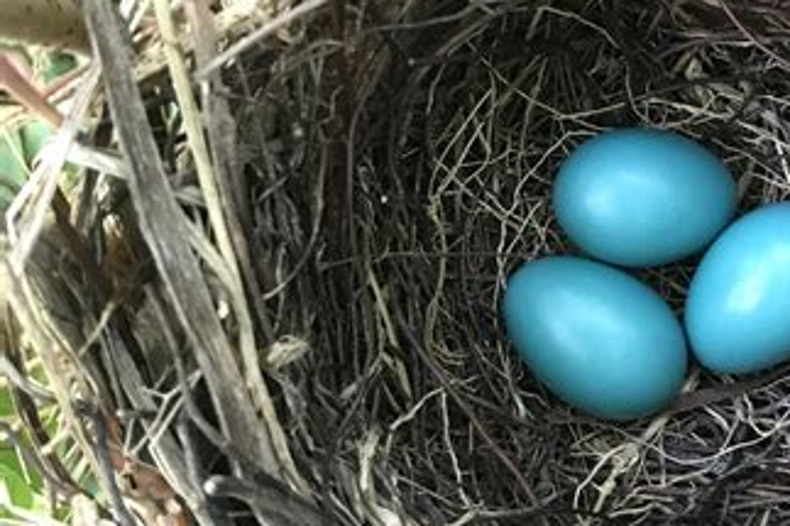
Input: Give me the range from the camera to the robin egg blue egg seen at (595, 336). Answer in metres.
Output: 0.266 metres
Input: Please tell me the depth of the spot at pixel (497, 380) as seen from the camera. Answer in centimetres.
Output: 27.4 centimetres
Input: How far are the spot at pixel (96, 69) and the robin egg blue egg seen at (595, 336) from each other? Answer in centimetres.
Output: 7.8 centimetres
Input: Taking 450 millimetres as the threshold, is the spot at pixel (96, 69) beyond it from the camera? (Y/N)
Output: N
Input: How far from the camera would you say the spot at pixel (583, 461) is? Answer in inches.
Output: 10.8 inches
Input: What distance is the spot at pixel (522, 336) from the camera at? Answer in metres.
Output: 0.270 metres
